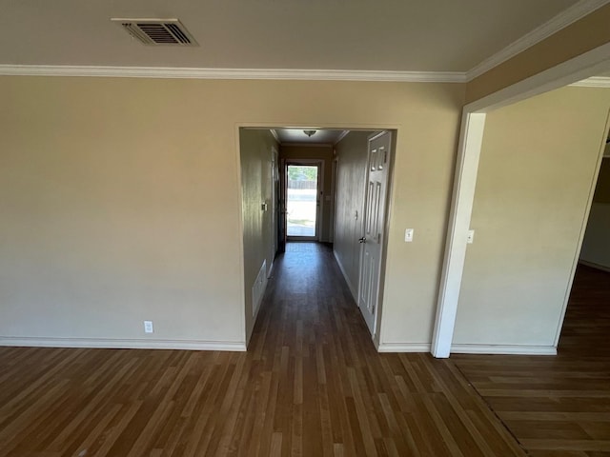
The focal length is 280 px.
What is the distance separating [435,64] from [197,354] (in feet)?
10.3

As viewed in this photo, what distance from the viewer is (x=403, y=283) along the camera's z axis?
2545 mm

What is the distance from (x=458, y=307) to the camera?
103 inches

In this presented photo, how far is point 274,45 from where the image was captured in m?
1.75

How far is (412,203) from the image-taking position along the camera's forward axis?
2400 mm

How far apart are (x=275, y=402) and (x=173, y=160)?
2.09 m

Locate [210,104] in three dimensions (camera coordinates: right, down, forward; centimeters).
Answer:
(-77, -101, 224)

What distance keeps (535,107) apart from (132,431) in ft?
12.6

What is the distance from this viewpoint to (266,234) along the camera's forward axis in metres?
4.38

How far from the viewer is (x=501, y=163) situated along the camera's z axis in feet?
7.68

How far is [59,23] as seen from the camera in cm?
154

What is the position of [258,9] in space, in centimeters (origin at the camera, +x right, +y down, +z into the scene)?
(-23, -109, 136)

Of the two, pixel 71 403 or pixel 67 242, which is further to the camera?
pixel 67 242

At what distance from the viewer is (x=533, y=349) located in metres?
2.70

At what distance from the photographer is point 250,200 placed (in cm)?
288

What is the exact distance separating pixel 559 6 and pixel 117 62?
2707mm

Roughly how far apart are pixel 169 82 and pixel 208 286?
1.75 meters

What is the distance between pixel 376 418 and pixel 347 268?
2.68 m

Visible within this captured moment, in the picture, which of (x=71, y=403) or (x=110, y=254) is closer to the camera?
(x=71, y=403)

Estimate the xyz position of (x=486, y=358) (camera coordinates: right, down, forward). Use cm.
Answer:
(173, 124, 263)
